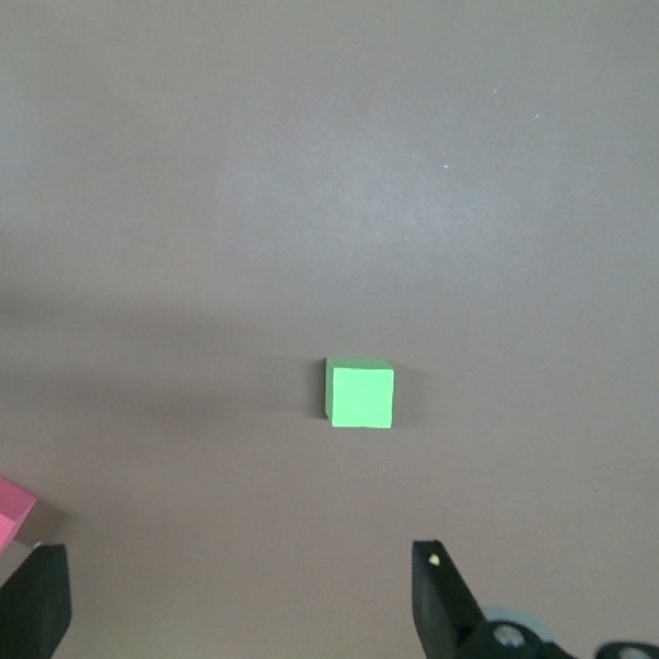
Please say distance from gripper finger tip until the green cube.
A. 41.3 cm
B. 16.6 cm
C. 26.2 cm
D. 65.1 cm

A. 41.3 cm

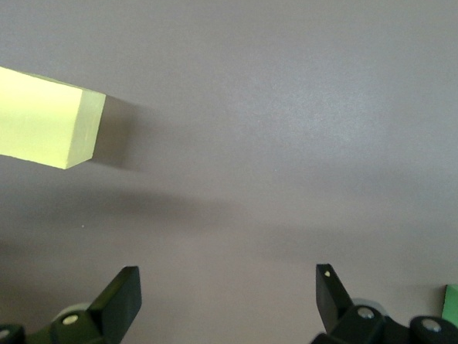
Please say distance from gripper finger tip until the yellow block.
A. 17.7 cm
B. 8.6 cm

A. 17.7 cm

